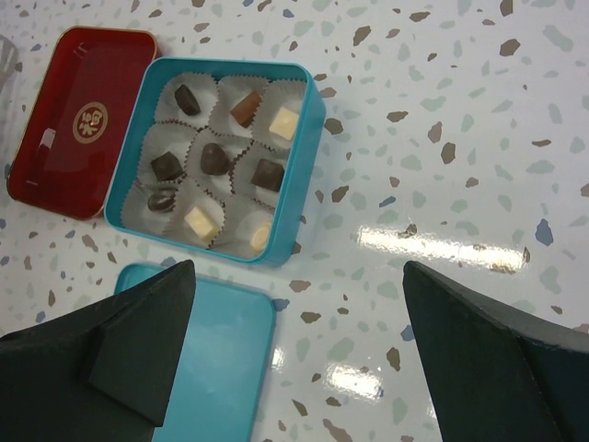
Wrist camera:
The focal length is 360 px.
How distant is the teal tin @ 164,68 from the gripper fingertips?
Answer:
33.1 centimeters.
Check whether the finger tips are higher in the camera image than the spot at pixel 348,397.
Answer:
Yes.
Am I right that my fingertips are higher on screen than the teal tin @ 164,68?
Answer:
No.
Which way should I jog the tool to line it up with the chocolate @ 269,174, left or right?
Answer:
Left.
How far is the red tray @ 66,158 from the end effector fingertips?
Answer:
44.3 centimeters.
